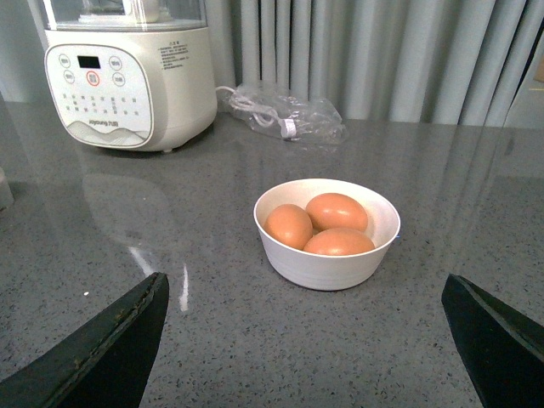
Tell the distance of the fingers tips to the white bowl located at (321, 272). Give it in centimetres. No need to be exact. about 14 cm
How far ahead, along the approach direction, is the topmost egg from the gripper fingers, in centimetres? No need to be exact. about 18 cm
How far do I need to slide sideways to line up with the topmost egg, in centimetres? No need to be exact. right: 4 cm
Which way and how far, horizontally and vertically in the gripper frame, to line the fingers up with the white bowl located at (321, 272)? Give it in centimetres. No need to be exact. right: 3 cm and down: 9 cm
